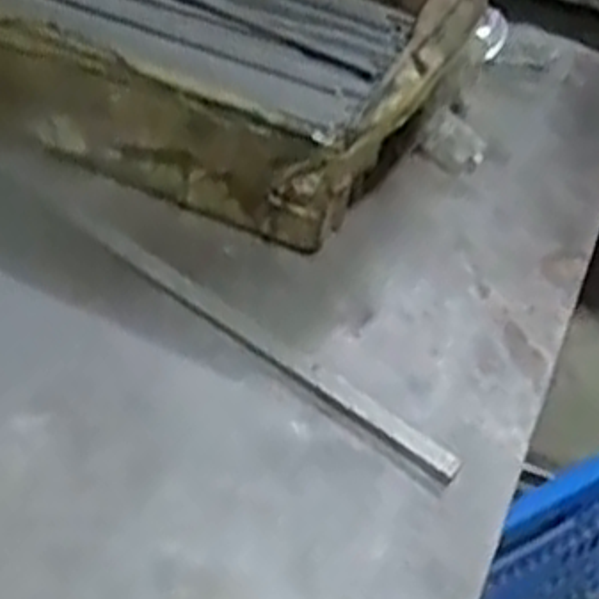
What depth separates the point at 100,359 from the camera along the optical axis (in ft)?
1.681

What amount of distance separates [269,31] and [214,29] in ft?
0.089

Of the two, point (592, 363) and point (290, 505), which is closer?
point (290, 505)

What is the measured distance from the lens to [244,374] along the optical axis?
0.519m

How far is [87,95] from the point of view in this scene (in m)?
0.545

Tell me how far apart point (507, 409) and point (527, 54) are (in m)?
0.218

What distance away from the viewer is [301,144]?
51.3 cm

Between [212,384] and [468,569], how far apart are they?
12.4 centimetres

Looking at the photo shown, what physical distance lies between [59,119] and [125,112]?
0.121 ft

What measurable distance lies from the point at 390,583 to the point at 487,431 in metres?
0.081

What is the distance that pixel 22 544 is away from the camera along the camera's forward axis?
1.503ft

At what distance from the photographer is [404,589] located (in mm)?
473

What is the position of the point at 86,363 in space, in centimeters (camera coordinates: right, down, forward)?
(-8.7, 2.6, 51.2)

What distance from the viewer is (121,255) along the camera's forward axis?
21.44 inches

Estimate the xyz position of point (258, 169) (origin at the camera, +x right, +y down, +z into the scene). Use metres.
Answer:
(-0.017, -0.055, 0.536)

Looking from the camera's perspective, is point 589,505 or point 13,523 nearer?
point 13,523

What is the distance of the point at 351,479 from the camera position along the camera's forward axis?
498mm

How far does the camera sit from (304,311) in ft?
1.786

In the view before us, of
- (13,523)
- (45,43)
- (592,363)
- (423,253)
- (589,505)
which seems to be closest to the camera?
(13,523)

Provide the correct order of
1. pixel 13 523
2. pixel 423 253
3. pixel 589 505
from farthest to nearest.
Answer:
pixel 589 505, pixel 423 253, pixel 13 523

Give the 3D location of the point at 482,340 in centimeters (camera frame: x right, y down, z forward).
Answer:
(7.9, 1.8, 55.5)

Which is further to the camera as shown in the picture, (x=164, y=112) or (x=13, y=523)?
(x=164, y=112)

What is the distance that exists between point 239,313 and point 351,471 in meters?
0.085
